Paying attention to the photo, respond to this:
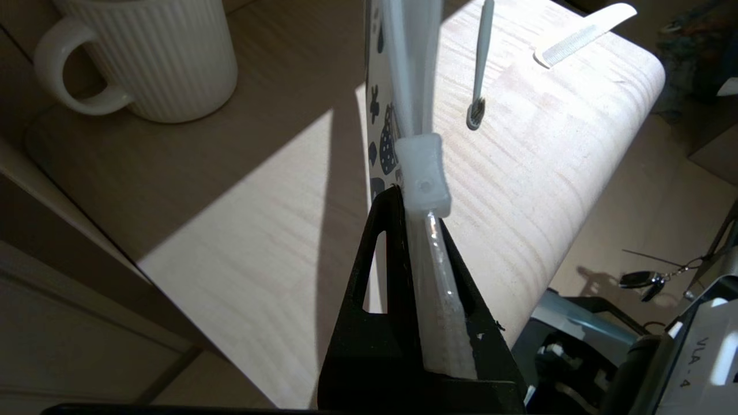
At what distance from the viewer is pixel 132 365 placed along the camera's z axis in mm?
687

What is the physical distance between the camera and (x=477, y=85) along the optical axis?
0.329m

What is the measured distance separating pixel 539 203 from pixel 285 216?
18.7cm

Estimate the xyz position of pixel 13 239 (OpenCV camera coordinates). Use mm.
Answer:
(-131, 10, 136)

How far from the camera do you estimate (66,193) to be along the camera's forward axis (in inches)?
9.68

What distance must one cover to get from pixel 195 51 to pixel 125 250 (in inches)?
5.28

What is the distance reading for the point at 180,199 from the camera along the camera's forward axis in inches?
9.86

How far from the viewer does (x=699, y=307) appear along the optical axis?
418 millimetres

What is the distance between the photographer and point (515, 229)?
267 millimetres

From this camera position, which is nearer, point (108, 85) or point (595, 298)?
point (108, 85)

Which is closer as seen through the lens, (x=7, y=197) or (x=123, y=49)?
(x=7, y=197)

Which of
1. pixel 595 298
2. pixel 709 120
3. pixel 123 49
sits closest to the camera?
pixel 123 49

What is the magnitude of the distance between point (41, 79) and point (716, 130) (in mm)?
1747

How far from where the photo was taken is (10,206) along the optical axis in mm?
128

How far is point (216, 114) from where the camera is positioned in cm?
28.8

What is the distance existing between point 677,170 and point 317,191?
151.7 cm

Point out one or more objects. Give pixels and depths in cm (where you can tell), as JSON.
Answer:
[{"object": "white zip slider", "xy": [425, 173]}, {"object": "ribbed white mug", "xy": [155, 51], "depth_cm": 22.4}]

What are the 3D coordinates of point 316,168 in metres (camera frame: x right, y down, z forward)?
(-0.039, -0.033, 0.273)
